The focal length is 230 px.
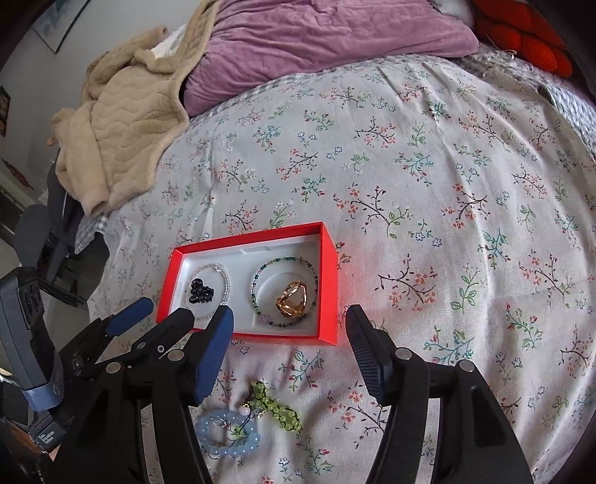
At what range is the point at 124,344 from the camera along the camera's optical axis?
11.73 inches

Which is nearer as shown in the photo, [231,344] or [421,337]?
[421,337]

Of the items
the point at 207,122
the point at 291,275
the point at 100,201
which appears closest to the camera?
the point at 291,275

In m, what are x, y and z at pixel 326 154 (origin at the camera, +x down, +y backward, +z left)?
(-0.129, -0.286, -0.047)

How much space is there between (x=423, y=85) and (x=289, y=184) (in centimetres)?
27.0

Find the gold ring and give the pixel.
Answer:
[292, 300]

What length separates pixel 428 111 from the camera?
22.7cm

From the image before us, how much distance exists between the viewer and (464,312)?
5.75 inches

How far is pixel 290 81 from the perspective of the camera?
0.382 metres

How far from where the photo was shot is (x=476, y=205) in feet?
0.572

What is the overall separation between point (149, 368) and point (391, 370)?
0.089 meters

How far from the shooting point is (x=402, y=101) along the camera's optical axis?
246 mm

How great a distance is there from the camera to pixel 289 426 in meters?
0.161

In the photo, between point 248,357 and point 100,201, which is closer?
point 248,357

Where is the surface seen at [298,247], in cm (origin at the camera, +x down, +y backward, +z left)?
(-0.3, -20.5, -0.6)

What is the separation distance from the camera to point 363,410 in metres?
0.148

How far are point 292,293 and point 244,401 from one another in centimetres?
12.9

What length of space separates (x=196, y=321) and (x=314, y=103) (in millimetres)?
347
